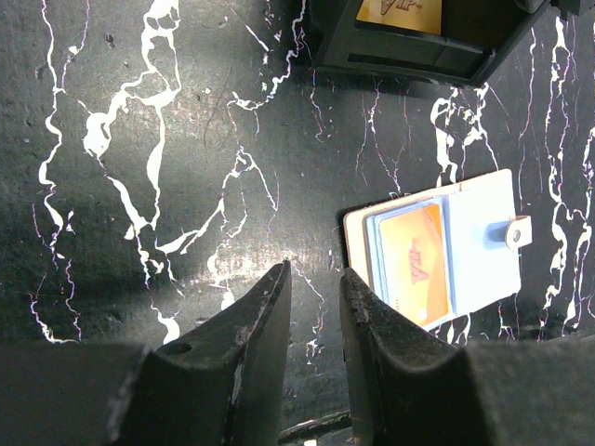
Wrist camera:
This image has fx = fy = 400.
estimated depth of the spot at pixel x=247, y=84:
22 cm
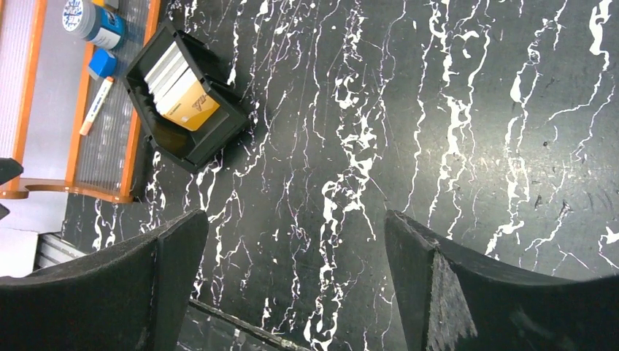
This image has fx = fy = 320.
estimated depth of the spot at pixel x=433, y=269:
9 cm
